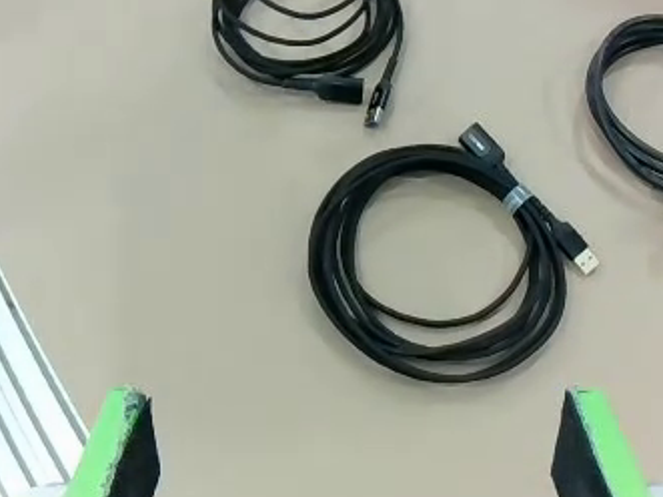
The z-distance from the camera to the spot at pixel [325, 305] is 42.7 centimetres.
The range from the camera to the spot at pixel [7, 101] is 53.2 centimetres.
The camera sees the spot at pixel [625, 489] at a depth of 10.1 centimetres.
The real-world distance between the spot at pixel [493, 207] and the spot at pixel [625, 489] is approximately 36.5 centimetres.
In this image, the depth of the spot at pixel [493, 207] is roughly 45.6 centimetres.
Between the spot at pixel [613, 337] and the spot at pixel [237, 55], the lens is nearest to the spot at pixel [613, 337].
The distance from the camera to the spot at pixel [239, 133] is 49.6 centimetres.
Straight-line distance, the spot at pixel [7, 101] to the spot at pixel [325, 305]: 31.5 centimetres.
